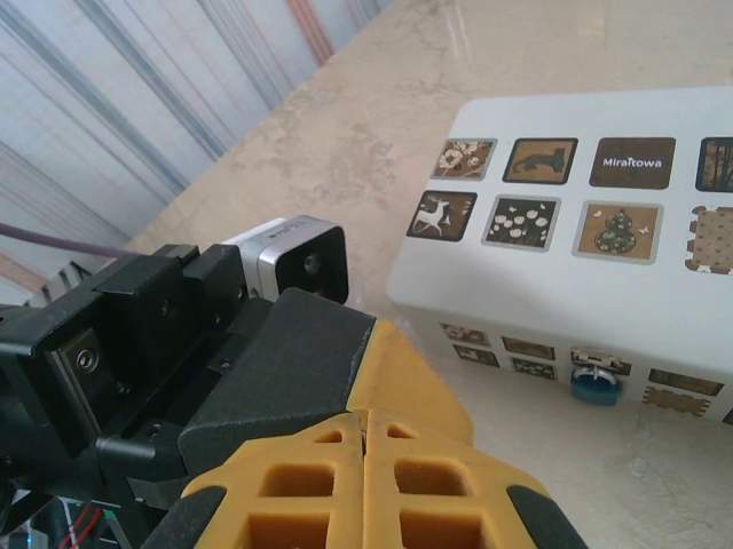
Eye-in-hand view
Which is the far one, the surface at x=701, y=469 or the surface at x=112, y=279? The surface at x=701, y=469.
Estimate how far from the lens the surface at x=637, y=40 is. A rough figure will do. 0.42 m.
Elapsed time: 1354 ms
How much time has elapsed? The elapsed time is 1354 ms.
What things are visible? White box, stickers, padlock, yellow gripper fingers, black robot arm, small camera, striped wall covering
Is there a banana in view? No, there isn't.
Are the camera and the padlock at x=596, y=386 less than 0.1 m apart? No.
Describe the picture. A robot gripper with yellow fingers and a second arm carrying a small camera are beside a white box with picture stickers and a blue padlock, on a beige marbled surface.
